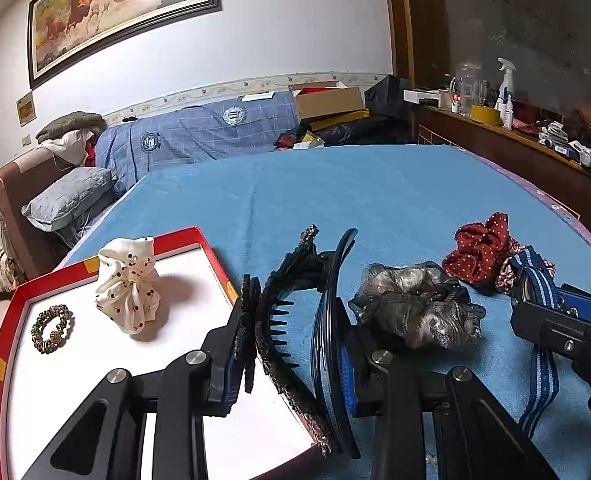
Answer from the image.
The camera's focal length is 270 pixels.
Q: Could you estimate how far the spot at pixel column 114, row 80 is from the camera?
A. 408 centimeters B. 244 centimeters C. 146 centimeters D. 683 centimeters
A: C.
Q: For the log: distance between the spot at pixel column 352, row 205 and the spot at pixel column 114, row 80?
A. 217 centimeters B. 502 centimeters C. 330 centimeters
A: A.
Q: What distance separates the spot at pixel column 448, row 43 from the camera?
A. 102 centimeters B. 177 centimeters
A: A.
Q: Tell me how far it is between the spot at pixel column 431, row 80 and the spot at pixel column 448, row 43.
A. 28 centimeters B. 14 centimeters C. 110 centimeters D. 55 centimeters
A: A.
Q: How far away from the viewer does the spot at pixel column 431, row 80 sit?
A. 248 centimeters B. 116 centimeters C. 55 centimeters
A: B.
Q: what depth is the spot at pixel column 463, row 207 at
A. 79 centimeters B. 37 centimeters C. 170 centimeters
A: B.
Q: How far from the camera would you say the spot at pixel column 383, row 47 is?
A. 150 centimeters B. 269 centimeters
A: A.
Q: What's the depth of the spot at pixel column 352, row 205 in this frame?
A. 58 centimeters B. 87 centimeters C. 39 centimeters D. 129 centimeters
A: C.
